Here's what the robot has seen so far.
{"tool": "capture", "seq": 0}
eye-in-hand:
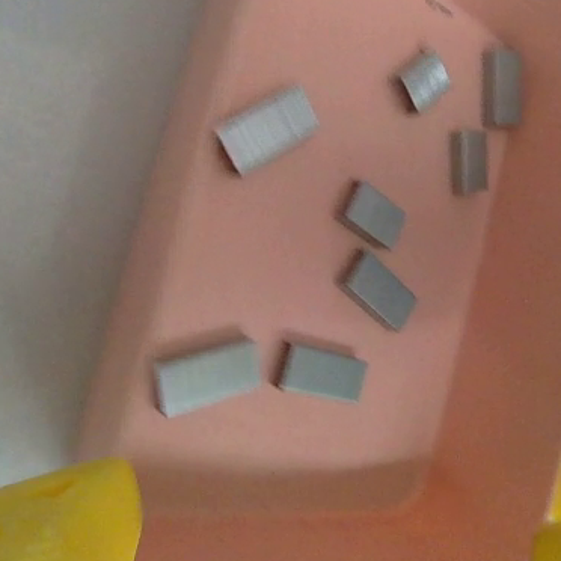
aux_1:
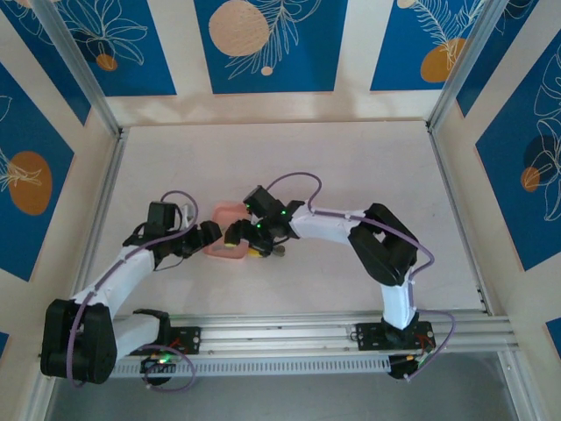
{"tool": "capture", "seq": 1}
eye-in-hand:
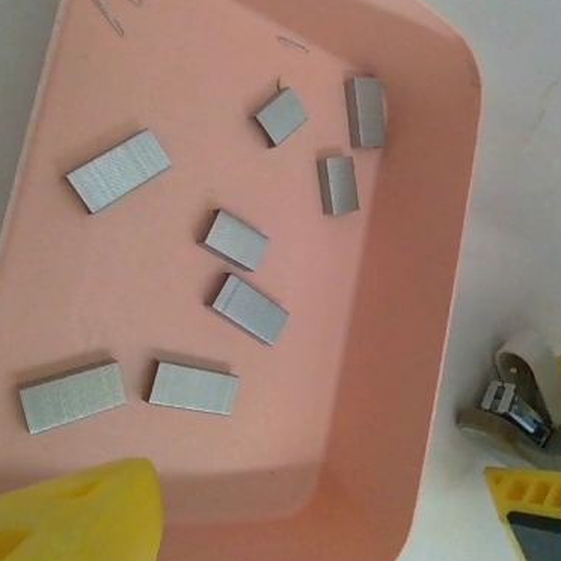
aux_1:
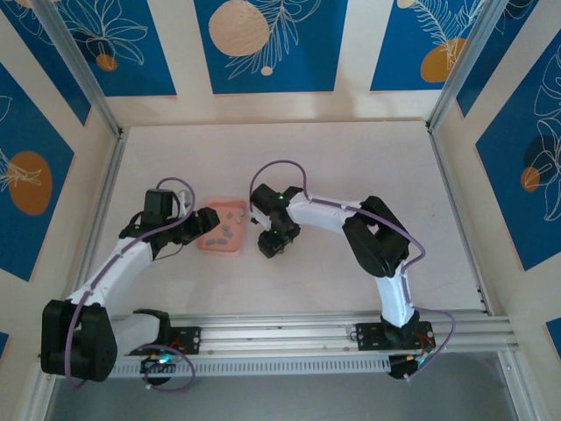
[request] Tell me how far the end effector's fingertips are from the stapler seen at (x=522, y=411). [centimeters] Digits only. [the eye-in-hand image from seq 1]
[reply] 18.2
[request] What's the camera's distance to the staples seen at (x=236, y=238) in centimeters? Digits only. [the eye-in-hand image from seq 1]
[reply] 18.7
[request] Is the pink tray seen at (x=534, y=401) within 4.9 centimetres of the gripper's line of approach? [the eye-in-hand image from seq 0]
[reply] No.
